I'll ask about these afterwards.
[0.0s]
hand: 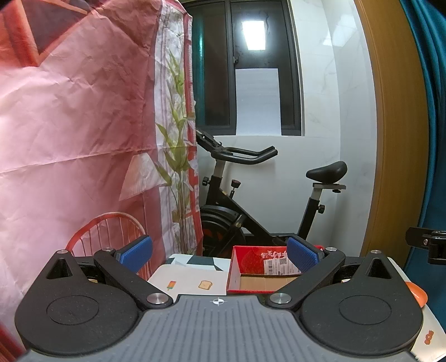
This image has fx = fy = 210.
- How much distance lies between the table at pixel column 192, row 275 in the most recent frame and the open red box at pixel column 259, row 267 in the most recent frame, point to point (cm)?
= 23.7
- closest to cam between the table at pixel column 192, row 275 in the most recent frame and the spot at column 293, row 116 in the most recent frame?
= table at pixel column 192, row 275 in the most recent frame
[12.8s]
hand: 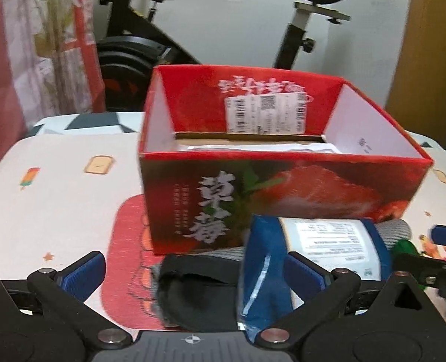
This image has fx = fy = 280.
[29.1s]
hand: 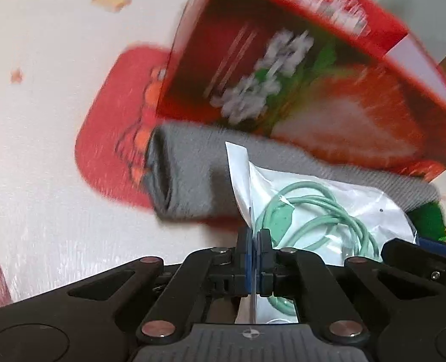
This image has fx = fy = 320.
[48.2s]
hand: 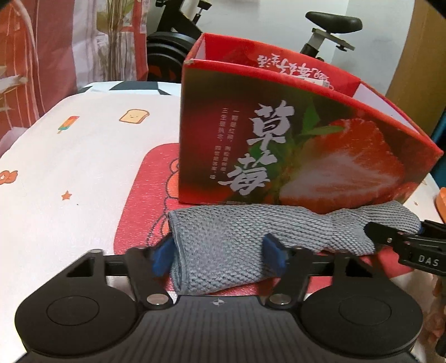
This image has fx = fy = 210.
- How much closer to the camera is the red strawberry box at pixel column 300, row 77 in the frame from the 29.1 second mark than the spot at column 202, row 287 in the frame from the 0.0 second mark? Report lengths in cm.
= 42.9
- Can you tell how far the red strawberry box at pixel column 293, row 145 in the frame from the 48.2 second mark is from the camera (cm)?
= 14.3
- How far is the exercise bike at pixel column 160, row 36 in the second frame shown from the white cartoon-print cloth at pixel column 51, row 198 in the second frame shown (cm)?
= 69.8
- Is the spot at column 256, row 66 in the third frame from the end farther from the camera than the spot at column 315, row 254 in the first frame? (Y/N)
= Y
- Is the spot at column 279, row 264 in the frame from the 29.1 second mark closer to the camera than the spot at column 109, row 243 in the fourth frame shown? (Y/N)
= Y
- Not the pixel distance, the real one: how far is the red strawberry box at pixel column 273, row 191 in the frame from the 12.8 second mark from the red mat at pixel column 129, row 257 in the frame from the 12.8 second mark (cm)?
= 16.2
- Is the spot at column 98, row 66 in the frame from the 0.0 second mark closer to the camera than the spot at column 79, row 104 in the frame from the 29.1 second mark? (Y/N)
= N
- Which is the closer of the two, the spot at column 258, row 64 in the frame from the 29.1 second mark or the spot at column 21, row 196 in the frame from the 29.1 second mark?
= spot at column 21, row 196 in the frame from the 29.1 second mark
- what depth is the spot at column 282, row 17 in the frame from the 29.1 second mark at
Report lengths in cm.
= 17.1
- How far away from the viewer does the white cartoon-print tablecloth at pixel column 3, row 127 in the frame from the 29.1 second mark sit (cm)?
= 17.6
